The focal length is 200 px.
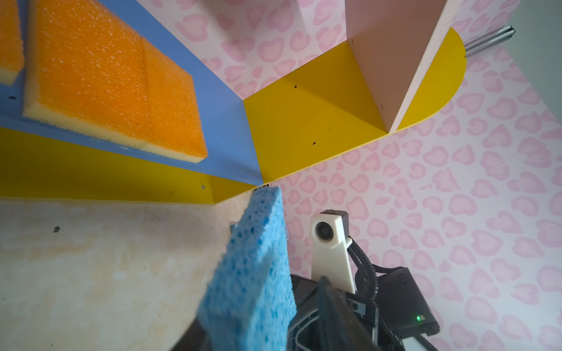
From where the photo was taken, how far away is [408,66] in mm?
200

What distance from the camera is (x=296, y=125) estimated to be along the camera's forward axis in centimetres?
40.8

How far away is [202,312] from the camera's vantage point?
0.07 metres

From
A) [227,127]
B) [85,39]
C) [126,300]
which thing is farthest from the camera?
[227,127]

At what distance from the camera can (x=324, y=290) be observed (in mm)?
87

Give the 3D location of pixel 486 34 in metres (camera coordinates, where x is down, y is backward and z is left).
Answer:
(-0.449, -0.667, -0.725)

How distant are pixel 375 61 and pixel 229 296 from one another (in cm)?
33.4

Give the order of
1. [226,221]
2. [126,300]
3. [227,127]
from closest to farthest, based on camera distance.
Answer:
[126,300], [227,127], [226,221]

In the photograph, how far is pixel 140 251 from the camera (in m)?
0.29

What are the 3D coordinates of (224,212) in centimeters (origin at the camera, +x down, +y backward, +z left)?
(8.9, -50.8, 12.6)

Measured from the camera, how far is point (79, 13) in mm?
150

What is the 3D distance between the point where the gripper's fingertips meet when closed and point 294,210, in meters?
0.78

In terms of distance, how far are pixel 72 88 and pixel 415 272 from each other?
0.88 m

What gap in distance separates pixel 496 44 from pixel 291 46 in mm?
730

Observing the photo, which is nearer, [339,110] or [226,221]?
[339,110]

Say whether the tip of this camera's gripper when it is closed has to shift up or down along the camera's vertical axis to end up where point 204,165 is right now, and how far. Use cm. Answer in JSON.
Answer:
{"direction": "up", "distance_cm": 6.3}

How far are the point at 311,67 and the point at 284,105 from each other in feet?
0.29

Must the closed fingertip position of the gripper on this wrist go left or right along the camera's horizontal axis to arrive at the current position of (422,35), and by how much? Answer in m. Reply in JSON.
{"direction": "right", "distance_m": 0.123}

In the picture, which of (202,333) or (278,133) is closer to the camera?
(202,333)

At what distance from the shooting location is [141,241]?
0.30 metres

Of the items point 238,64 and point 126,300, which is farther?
point 238,64

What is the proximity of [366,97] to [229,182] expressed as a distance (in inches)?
12.91

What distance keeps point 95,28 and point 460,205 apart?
2.996 feet

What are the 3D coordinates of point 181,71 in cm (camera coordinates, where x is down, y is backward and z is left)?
(-12.4, -25.0, 11.7)

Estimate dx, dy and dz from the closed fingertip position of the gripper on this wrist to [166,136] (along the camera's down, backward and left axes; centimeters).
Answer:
(-8.6, -9.9, 10.4)

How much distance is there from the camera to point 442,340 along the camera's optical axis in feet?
1.98

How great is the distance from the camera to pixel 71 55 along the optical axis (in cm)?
13.5
